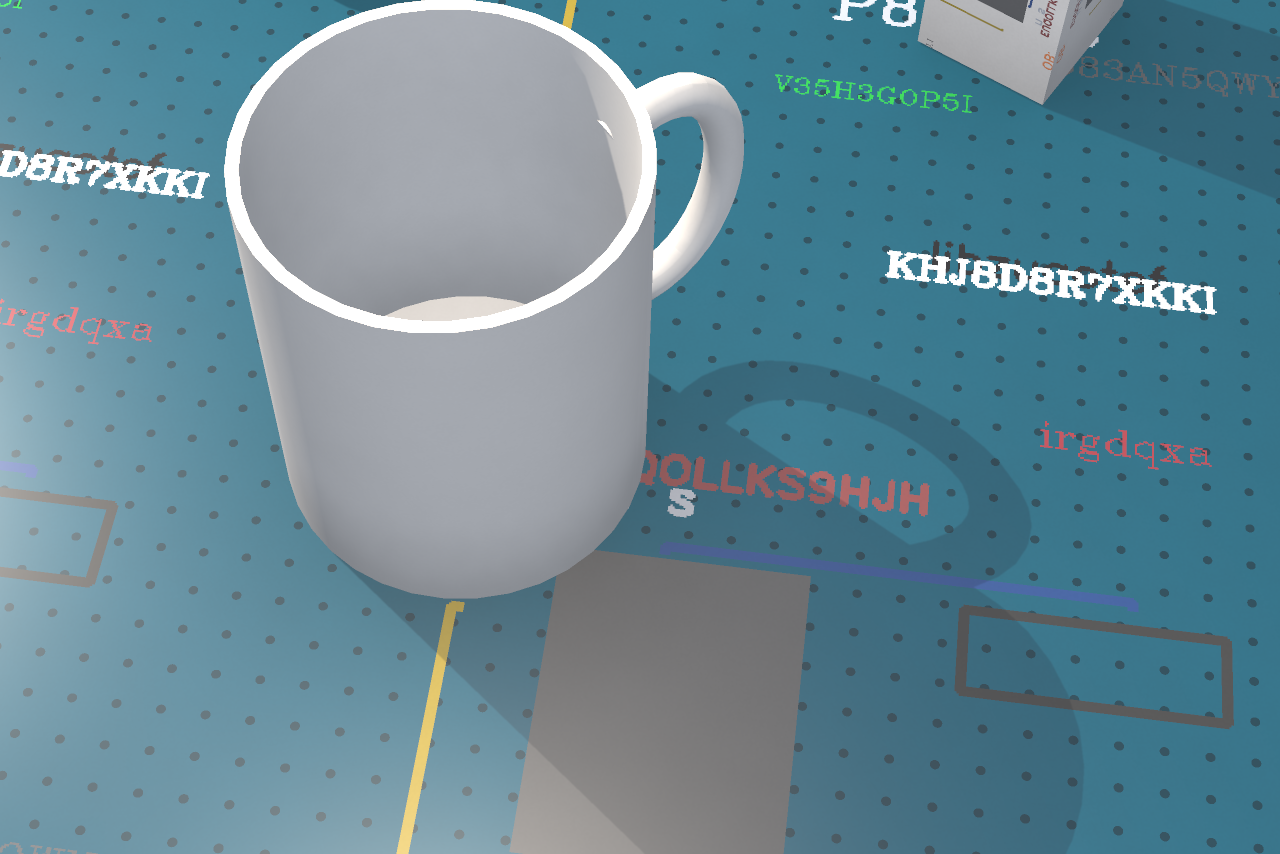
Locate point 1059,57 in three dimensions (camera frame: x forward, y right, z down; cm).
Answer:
(60.3, 11.6, -10.2)

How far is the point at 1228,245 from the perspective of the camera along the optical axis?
23.23 inches

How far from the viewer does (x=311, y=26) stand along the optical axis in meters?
0.627

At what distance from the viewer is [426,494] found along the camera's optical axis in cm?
48.7

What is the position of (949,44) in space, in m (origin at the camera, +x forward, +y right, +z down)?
(0.620, 0.088, -0.109)

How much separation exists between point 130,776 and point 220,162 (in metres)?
0.182

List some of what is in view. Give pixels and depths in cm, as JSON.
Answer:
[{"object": "mug", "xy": [452, 223], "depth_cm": 54.5}]

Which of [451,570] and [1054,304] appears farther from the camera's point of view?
[1054,304]

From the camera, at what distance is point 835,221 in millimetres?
592

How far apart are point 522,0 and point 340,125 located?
0.149 metres

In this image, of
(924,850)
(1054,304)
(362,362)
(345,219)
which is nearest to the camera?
(362,362)

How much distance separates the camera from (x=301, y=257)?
519mm

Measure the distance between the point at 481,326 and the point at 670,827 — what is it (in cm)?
13.3

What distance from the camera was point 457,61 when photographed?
49.5 cm

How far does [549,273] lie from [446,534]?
0.280 ft

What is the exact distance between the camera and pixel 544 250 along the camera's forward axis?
547 millimetres

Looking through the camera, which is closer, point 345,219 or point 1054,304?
point 345,219

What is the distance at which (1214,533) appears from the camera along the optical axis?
21.30 inches
